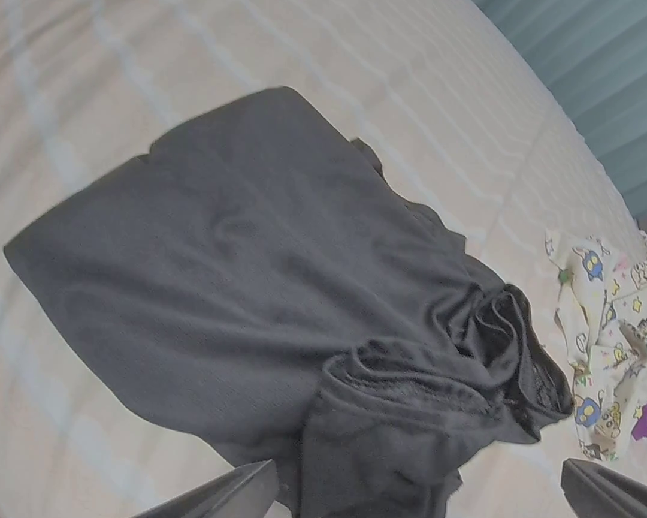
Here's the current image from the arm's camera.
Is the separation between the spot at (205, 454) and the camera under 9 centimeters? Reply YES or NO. NO
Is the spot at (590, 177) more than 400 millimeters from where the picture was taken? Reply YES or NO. YES
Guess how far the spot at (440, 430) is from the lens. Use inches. Approx. 4.9 inches
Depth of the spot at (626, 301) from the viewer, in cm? Approx. 30.0 centimeters
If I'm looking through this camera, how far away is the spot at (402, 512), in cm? Approx. 14.1 centimeters
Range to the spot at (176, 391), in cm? Approx. 13.3 centimeters
